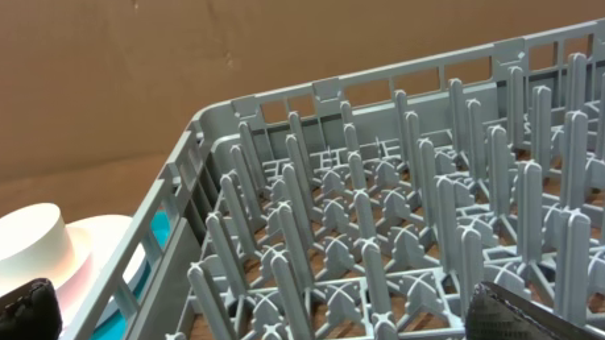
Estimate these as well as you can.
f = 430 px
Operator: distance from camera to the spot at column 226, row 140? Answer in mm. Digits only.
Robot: 485
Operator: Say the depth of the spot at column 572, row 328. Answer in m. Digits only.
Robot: 0.076
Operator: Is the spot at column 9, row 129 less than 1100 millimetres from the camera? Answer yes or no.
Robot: Yes
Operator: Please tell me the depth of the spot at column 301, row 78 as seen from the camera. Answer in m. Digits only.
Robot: 0.593
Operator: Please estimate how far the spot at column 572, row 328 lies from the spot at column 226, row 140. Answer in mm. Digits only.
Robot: 435
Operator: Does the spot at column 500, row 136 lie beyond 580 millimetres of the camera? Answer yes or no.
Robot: No
